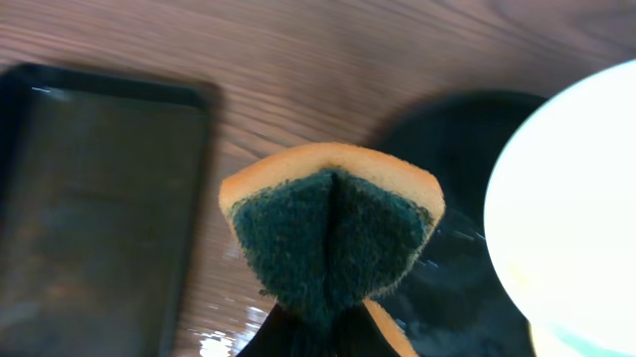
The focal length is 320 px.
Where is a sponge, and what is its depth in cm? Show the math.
Pixel: (332, 208)
Endpoints: (258, 278), (393, 158)
Size in the image = sqrt((393 - 258)**2 + (278 - 158)**2) = 181 px
Real size ~ 3.8 cm
Depth = focal length * real size / size in the image = 320 * 3.8 / 181 = 6.7 cm
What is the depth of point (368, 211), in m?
0.064
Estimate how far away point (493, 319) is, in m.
0.314
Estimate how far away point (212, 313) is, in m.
0.296
